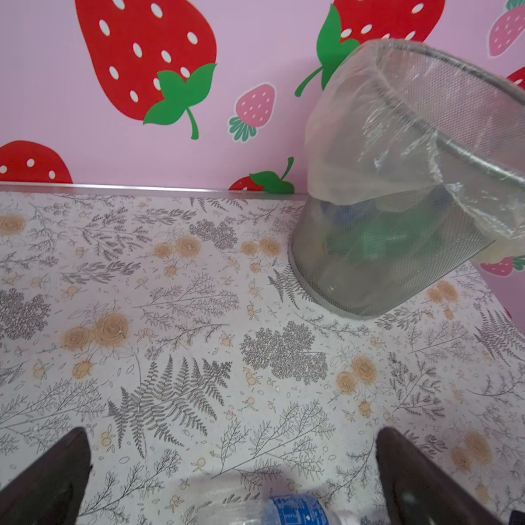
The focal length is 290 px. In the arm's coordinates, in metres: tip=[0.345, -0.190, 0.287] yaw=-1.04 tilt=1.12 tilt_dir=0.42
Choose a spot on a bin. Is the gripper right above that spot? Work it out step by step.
Bin: at (374, 254)
Going straight down, the gripper lands at: (177, 484)
Error right in the image ≈ 0.210 m
Error up in the image ≈ 0.223 m
Image right, in the arm's axes = (cos(yaw), sin(yaw)) = (cos(-1.04), sin(-1.04)) = (0.506, -0.862)
Image up, in the arm's axes = (-sin(yaw), cos(yaw)) = (0.862, 0.506)
Move = error right × image right + error up × image up = 0.210 × (0.506, -0.862) + 0.223 × (0.862, 0.506) = (0.298, -0.068) m
Target = tip + move = (0.345, -0.190) + (0.298, -0.068) = (0.643, -0.258) m
Length of the move = √(0.298² + (-0.068)²) = 0.306 m
Lined up (within 0.02 m)? 0.306 ≥ 0.02, so no
